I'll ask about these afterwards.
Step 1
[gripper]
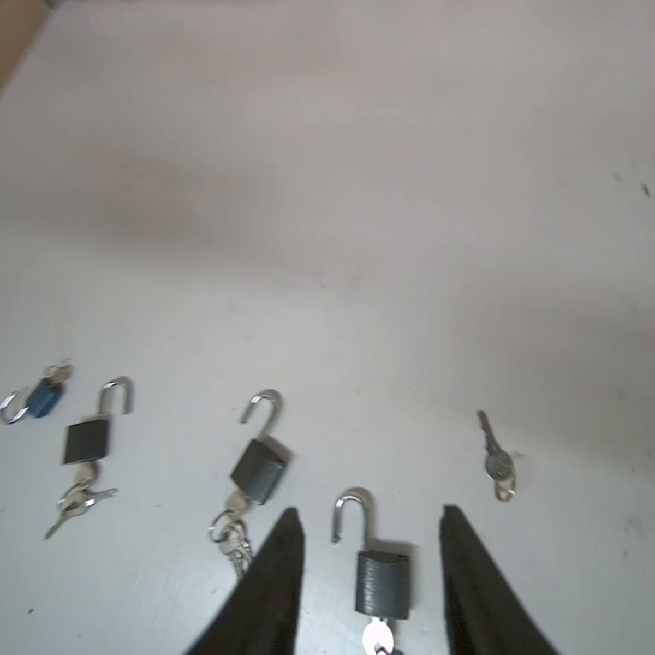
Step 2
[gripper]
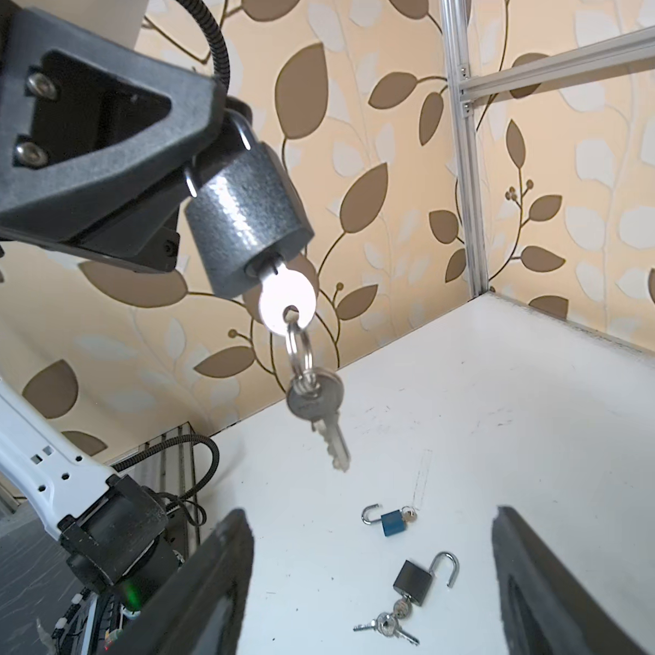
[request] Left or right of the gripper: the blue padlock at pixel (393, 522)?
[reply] right
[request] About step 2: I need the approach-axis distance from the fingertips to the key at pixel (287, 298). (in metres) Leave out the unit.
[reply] 0.027
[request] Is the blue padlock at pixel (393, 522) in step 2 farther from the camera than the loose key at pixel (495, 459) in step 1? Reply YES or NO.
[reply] YES
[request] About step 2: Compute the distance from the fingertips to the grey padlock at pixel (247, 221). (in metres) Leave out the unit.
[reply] 0.080
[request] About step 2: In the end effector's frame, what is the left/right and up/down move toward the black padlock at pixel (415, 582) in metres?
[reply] right 0.046 / down 0.310
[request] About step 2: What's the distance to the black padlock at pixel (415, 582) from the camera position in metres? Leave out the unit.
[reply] 0.378
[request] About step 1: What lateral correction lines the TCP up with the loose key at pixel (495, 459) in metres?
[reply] right 0.079
